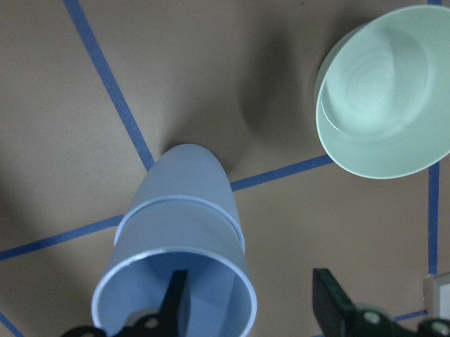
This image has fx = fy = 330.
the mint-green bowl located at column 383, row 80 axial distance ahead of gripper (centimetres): 10.9
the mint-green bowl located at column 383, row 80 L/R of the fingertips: right
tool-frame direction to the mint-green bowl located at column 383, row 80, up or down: up
